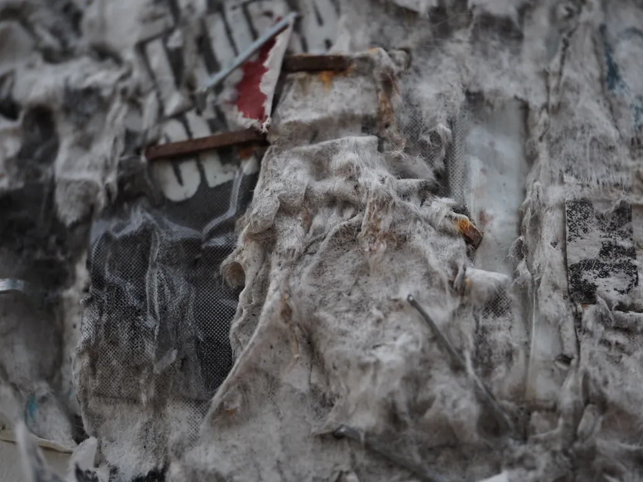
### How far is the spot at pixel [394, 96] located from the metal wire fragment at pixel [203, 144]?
1.9cm.

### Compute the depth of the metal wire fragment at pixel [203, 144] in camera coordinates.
9.1cm.

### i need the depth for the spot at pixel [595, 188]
8.4cm.

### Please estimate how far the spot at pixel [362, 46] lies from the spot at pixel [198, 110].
1.7cm.

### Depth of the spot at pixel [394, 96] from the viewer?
8.7cm.

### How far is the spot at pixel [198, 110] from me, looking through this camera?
9.3cm.

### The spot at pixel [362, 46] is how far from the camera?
9.1cm.

